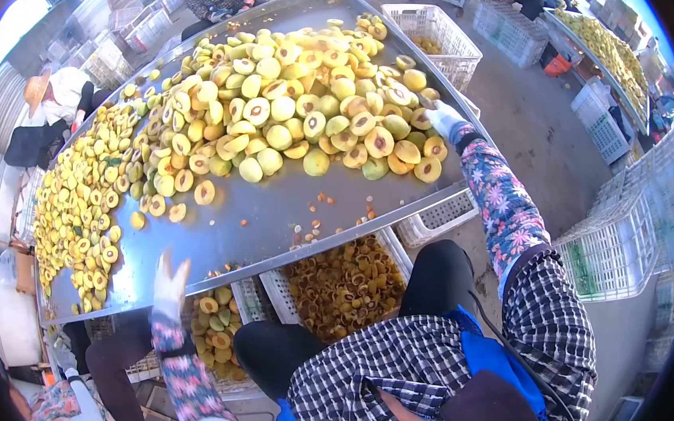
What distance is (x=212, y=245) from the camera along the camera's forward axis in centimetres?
52.4

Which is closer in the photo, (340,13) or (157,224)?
(157,224)

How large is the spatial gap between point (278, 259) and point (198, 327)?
53.4 centimetres

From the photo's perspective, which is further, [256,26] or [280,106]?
[256,26]

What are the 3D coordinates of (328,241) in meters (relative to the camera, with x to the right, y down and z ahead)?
(-0.015, 0.057, 0.453)

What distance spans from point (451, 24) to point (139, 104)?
1.435 meters

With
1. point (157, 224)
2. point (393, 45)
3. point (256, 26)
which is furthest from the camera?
point (256, 26)

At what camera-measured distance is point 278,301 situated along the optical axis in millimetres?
592

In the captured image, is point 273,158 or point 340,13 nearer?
point 273,158

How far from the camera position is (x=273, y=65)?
1.545ft

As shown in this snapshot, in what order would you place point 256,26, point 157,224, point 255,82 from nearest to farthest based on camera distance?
1. point 255,82
2. point 157,224
3. point 256,26

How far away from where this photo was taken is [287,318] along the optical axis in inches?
22.95

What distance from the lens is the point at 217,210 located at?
0.538m

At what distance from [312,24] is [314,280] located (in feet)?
2.961

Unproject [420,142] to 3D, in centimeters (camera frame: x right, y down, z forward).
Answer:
(18.9, -15.3, 51.5)

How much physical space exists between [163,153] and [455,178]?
2.555 feet

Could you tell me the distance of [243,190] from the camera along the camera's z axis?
545mm

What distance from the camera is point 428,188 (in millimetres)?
519

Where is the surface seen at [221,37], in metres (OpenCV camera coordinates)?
(-0.487, -0.729, 0.757)

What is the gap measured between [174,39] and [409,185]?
5.878 ft

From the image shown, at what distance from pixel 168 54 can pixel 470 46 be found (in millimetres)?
1404

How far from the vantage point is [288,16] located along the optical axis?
2.460ft

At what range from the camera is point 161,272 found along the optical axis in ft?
1.151
